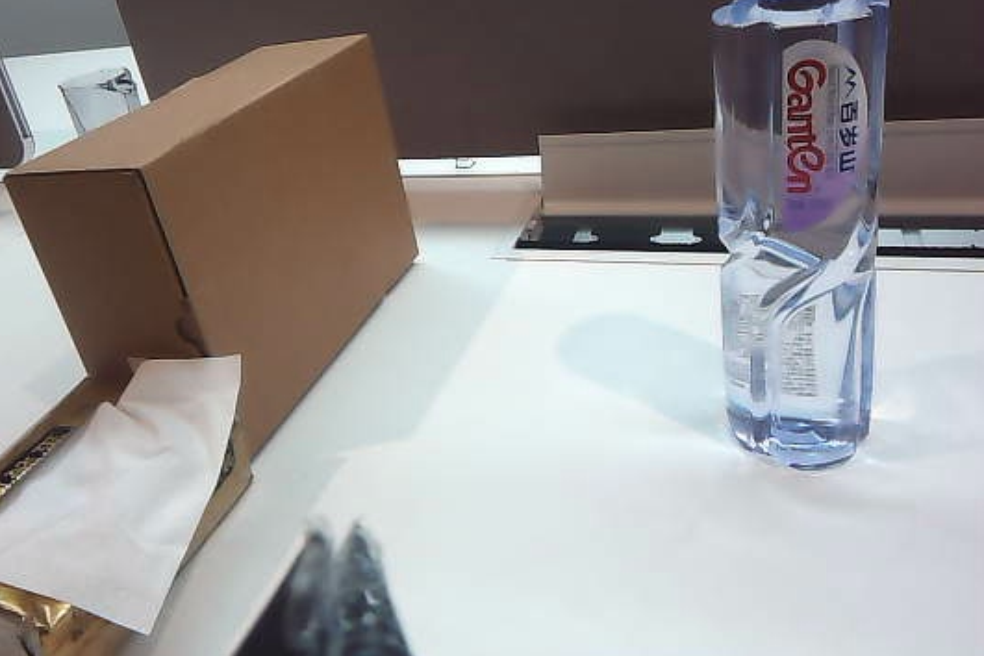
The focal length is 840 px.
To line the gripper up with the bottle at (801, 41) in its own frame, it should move 139mm right and 24mm down.
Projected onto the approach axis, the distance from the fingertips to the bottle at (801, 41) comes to 230mm.
